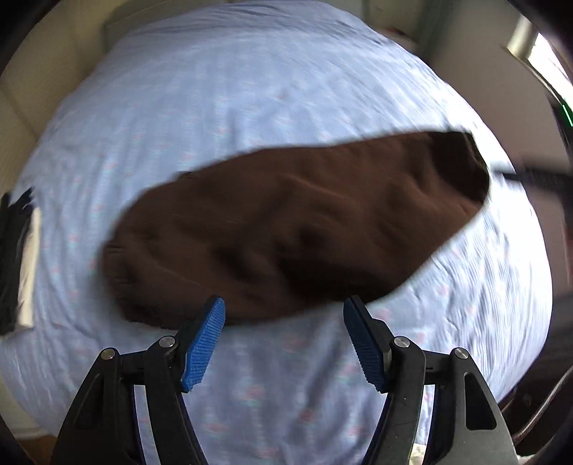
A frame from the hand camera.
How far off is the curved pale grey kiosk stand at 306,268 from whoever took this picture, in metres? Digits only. not visible
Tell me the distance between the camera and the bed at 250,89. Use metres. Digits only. 0.332
